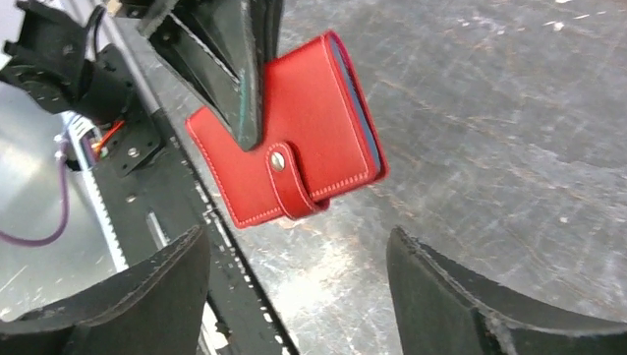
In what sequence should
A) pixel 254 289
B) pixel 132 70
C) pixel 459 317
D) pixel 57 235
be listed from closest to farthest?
pixel 459 317 → pixel 254 289 → pixel 57 235 → pixel 132 70

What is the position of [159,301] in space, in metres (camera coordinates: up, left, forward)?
(-0.027, 0.033, 0.089)

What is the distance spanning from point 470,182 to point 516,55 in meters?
0.114

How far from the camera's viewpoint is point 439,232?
33.5 cm

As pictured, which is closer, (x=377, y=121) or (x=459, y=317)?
(x=459, y=317)

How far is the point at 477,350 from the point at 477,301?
1.4 cm

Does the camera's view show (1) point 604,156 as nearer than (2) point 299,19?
Yes

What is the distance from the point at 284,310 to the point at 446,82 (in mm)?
242

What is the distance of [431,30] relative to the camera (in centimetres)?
39.1

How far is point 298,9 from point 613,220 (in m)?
0.349

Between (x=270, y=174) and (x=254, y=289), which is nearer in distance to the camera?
(x=270, y=174)

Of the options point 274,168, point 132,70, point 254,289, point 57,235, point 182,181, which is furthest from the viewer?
point 132,70

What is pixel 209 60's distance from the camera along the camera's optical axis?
22.6 centimetres

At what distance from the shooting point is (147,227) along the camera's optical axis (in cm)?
44.7

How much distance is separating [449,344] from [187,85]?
0.635 ft

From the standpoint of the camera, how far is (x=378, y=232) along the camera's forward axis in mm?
354

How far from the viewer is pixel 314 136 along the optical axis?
0.707 feet

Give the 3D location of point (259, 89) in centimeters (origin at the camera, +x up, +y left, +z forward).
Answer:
(4.6, 2.8, 22.3)

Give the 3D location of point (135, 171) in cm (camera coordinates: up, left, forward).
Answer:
(0.7, 20.5, 48.1)

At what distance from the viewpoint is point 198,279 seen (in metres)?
0.122

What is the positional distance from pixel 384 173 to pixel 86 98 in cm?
38.7

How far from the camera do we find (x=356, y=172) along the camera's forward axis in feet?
0.681

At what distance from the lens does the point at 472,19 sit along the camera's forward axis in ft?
1.245
